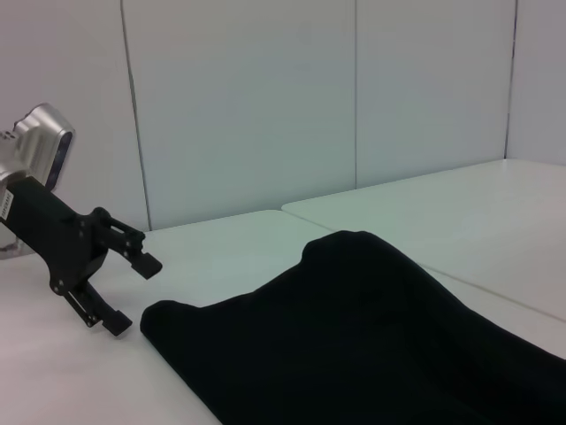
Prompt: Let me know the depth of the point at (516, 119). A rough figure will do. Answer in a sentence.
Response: The camera sees the point at (516, 119) at a depth of 45 inches.

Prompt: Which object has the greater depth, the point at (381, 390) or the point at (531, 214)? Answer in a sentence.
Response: Of the point at (381, 390) and the point at (531, 214), the more remote from the camera is the point at (531, 214).

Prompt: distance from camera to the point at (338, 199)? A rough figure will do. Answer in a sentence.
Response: The photo places the point at (338, 199) at a depth of 36 inches.

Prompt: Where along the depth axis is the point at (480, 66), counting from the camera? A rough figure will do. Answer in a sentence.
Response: Along the camera's viewing axis, the point at (480, 66) is 42 inches out.

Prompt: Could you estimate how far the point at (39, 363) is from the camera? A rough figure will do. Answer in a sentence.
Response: Measured from the camera, the point at (39, 363) is 18 inches away.

